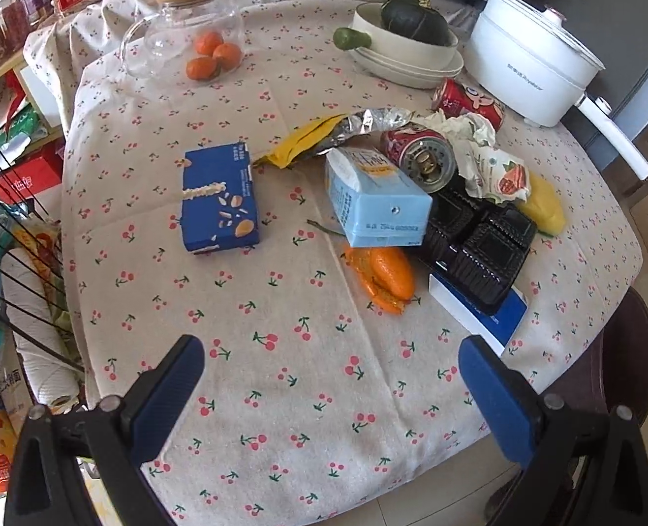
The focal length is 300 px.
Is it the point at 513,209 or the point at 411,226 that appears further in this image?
the point at 513,209

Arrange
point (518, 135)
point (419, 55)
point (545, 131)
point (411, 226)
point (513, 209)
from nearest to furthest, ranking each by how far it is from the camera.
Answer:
point (411, 226)
point (513, 209)
point (419, 55)
point (518, 135)
point (545, 131)

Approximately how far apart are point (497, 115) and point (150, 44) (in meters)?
0.437

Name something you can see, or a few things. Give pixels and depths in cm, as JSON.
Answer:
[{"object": "cherry-print tablecloth", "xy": [270, 386], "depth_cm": 19.7}, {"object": "desk", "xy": [293, 410], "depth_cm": 19.2}]

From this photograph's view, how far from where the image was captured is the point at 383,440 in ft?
0.616

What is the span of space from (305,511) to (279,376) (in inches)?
4.27

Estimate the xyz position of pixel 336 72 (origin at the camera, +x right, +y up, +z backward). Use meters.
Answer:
(0.016, 0.249, -0.339)

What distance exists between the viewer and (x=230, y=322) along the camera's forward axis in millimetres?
212

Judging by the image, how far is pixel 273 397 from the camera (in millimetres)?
194

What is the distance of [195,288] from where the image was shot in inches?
8.55

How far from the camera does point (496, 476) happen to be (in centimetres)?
44.4

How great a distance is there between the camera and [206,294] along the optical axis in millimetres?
217

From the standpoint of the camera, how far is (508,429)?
0.225 feet

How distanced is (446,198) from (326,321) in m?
0.138

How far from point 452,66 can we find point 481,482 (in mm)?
749

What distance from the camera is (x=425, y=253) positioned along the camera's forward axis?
8.89 inches

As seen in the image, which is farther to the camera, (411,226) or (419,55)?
(419,55)

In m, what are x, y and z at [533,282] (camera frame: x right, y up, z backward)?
(0.209, -0.022, -0.250)
